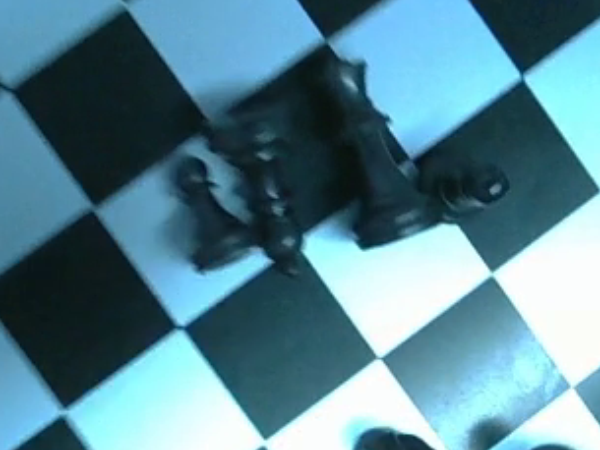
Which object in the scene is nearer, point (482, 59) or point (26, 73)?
point (26, 73)

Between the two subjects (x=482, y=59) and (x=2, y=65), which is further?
(x=482, y=59)

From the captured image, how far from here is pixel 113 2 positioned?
16.2cm

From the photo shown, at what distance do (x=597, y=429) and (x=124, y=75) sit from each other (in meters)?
0.13

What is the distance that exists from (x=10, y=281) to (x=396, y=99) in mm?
94

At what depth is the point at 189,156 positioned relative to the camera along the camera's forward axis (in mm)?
166

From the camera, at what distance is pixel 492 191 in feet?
0.52

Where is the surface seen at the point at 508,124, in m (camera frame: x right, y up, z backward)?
(0.046, 0.023, -0.181)

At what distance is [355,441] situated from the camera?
0.18m

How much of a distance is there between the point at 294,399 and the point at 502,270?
5.5 cm

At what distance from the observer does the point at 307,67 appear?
0.17 meters

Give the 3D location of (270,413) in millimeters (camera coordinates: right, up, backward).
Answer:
(-7, -41, -172)

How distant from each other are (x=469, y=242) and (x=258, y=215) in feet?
0.16

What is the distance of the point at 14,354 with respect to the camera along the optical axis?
0.16 meters

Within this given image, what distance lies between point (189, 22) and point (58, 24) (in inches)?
1.13

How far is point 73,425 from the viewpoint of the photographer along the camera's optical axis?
0.16 m

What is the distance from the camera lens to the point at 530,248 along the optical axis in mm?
183

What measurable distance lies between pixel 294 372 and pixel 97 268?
0.05 m

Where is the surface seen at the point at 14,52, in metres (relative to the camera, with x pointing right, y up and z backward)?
(-0.061, 0.038, -0.158)

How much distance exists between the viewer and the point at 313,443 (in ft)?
0.57
